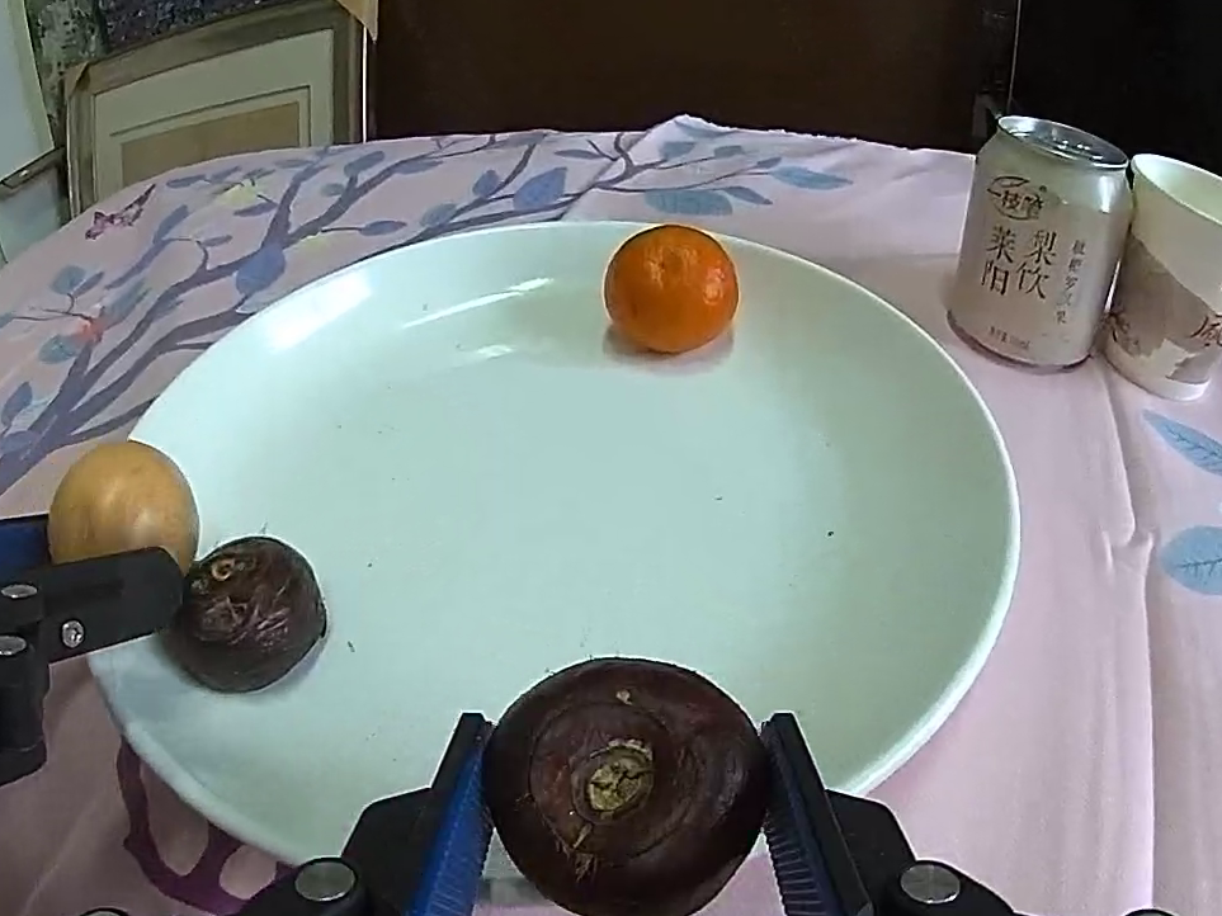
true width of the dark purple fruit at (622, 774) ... 4 centimeters
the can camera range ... 23 centimeters
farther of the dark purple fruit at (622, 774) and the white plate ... The white plate
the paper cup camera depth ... 21 centimeters
